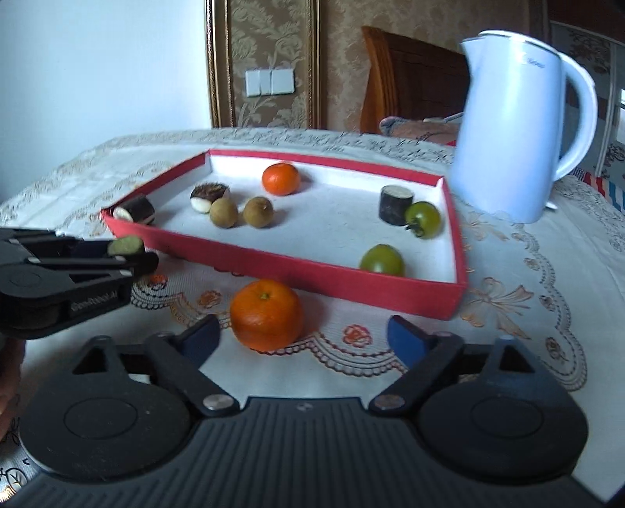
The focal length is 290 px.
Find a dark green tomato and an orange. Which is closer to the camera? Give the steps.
Dark green tomato: pixel (424, 221), depth ≈ 24.2 cm
Orange: pixel (265, 311), depth ≈ 15.2 cm
Compare the depths: 15.2 < 24.2
Closer: orange
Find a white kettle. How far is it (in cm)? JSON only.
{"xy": [506, 166], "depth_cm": 27.7}
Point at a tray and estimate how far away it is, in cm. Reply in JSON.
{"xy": [317, 238], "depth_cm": 25.9}
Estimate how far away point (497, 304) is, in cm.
18.8
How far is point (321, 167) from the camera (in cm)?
34.8
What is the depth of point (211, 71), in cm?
78.6
